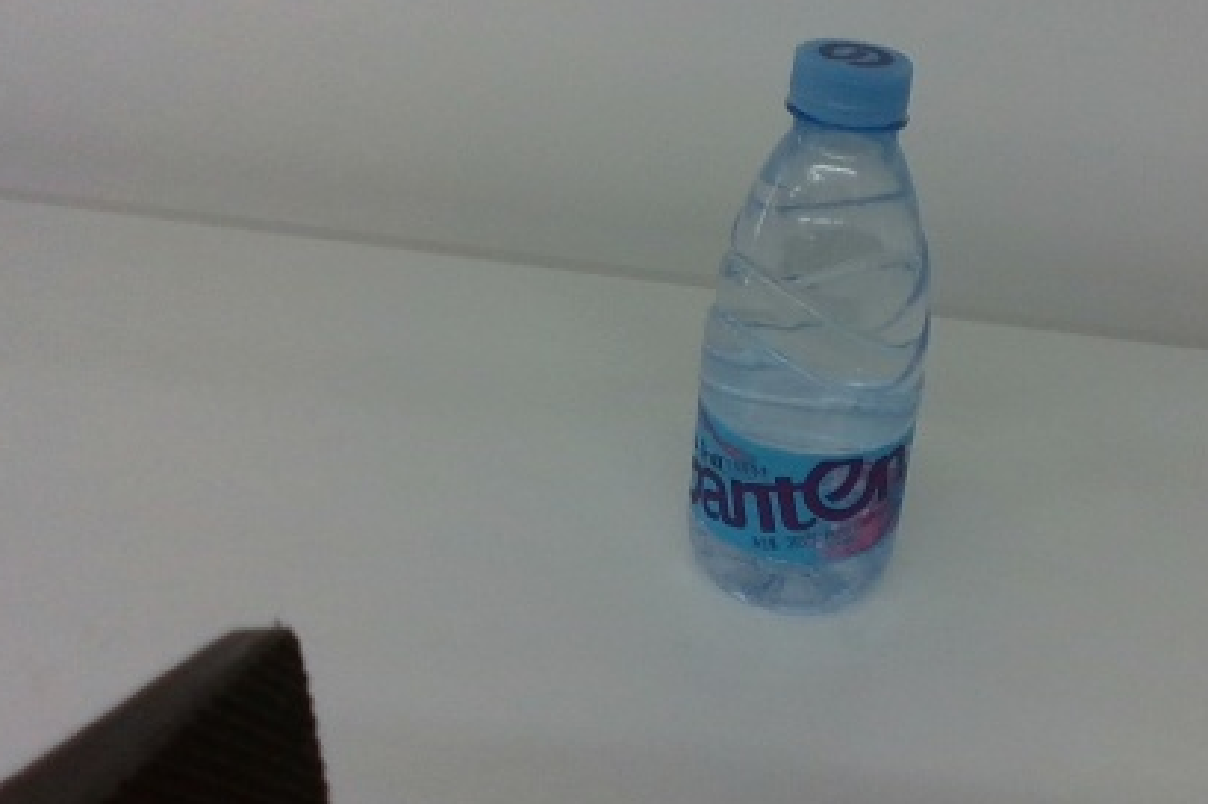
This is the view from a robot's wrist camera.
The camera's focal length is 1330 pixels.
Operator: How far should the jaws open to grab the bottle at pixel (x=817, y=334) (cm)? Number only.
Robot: 5.8
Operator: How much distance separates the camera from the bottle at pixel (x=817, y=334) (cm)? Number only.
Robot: 34.5
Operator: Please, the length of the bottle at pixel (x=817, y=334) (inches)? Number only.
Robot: 6.3
